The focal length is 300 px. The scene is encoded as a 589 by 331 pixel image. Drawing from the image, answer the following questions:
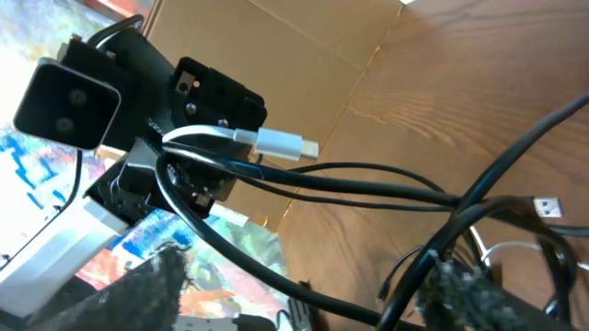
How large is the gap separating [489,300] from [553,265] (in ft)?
0.908

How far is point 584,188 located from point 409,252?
0.210 meters

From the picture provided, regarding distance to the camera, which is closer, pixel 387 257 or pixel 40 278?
pixel 40 278

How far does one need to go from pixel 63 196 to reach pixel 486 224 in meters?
1.052

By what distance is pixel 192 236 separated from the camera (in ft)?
3.206

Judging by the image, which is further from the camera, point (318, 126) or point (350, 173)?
point (318, 126)

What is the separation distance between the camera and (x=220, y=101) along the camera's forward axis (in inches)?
7.94

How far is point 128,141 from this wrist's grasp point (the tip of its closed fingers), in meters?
0.154

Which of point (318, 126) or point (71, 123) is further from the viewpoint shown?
point (318, 126)

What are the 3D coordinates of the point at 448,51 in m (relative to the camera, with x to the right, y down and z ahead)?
(0.298, -0.213, 0.563)

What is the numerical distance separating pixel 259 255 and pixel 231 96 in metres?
0.915

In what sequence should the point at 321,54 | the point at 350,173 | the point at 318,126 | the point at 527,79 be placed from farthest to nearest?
the point at 318,126
the point at 321,54
the point at 350,173
the point at 527,79

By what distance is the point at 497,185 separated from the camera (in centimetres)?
35.1

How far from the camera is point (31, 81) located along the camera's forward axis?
0.496 feet

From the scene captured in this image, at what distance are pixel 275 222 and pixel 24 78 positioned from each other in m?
0.817

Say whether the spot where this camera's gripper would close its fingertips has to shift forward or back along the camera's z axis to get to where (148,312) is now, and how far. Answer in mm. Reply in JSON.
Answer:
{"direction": "back", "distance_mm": 19}

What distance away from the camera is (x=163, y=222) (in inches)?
37.33

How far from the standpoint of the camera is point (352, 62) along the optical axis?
0.896m

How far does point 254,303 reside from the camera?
3.535ft

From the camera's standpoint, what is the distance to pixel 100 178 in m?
0.271

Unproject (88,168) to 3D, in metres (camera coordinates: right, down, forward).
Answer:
(-0.597, 0.015, 0.871)

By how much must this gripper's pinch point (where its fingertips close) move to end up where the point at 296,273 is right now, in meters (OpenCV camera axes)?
(0.013, 0.233, 0.633)

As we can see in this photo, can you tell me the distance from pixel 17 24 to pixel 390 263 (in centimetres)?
103.5

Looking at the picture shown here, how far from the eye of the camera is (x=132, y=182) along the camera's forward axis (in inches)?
7.42

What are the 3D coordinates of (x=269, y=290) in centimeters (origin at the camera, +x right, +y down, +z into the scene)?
(-8.1, 45.6, 107.5)

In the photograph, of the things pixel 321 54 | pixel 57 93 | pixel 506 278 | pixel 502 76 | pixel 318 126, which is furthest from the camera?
pixel 318 126

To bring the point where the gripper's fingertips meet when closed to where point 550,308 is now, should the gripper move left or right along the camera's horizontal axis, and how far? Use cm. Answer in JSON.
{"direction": "right", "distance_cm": 21.9}
